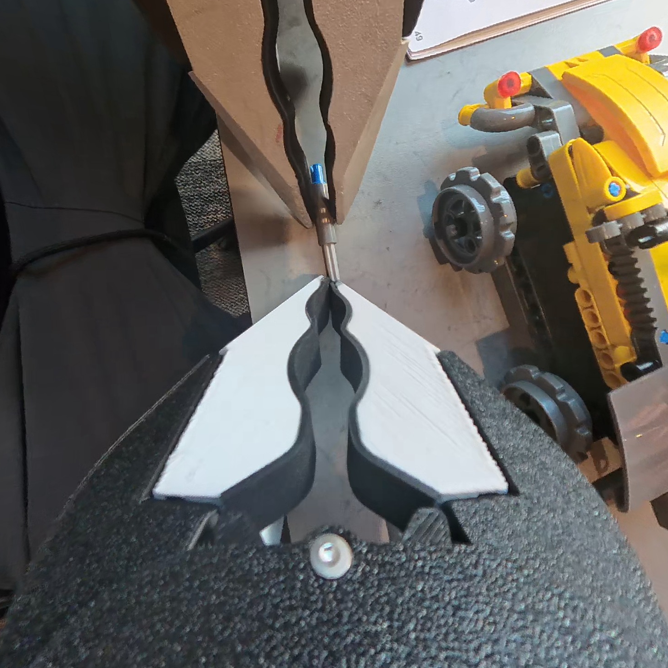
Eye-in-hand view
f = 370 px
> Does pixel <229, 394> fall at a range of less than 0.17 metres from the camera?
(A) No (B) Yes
(B) Yes
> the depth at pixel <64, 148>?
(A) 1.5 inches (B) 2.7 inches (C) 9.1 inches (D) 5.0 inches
(C) 9.1 inches
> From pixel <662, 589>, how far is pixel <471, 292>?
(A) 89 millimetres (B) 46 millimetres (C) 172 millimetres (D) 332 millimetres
(C) 172 millimetres
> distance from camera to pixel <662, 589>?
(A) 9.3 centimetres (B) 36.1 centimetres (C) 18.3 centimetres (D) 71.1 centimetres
(C) 18.3 centimetres
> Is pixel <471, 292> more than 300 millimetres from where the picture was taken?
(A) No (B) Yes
(A) No
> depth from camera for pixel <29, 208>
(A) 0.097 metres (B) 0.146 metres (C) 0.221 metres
(C) 0.221 metres
